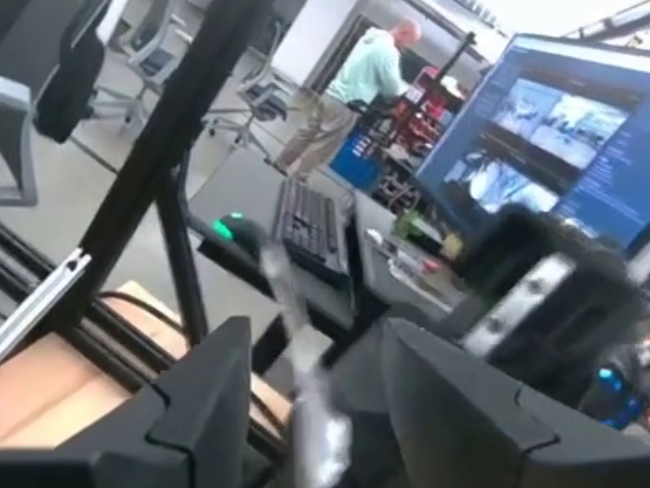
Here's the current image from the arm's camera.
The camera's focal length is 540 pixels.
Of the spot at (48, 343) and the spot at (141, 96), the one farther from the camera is the spot at (141, 96).
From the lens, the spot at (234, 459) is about 8 cm away.
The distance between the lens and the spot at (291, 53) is 486 cm.
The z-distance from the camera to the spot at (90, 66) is 136 cm.
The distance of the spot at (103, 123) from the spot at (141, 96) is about 33 cm.
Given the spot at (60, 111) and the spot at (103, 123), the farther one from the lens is the spot at (103, 123).
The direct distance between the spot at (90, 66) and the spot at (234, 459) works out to 150 cm.
